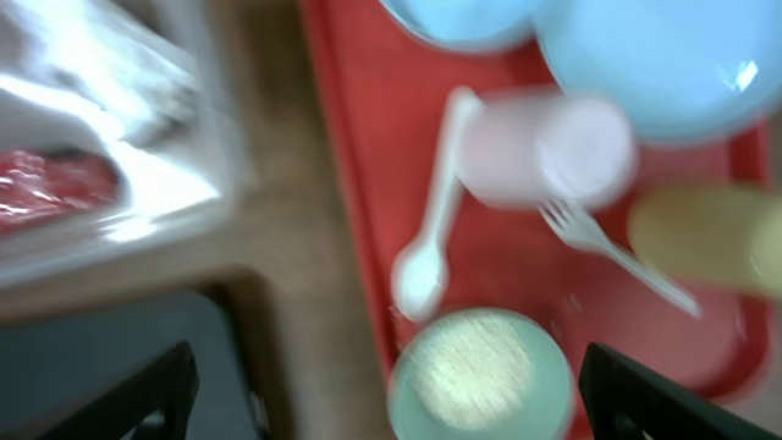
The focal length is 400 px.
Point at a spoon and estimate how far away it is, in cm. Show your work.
Position in the image: (419, 279)
Edge pixels: (412, 320), (455, 90)
Size in the image = √((455 − 412)² + (320 − 90)²) = 234 px
True size ≈ 16.8 cm
Distance = focal length × true size / size in the image = 400 × 16.8 / 234 = 28.7 cm
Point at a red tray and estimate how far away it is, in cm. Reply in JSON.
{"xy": [386, 77], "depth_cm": 27.2}
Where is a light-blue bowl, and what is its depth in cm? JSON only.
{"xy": [679, 56], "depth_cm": 27.9}
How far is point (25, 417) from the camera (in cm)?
28.2
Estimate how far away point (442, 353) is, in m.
0.275
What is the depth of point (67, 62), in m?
0.254
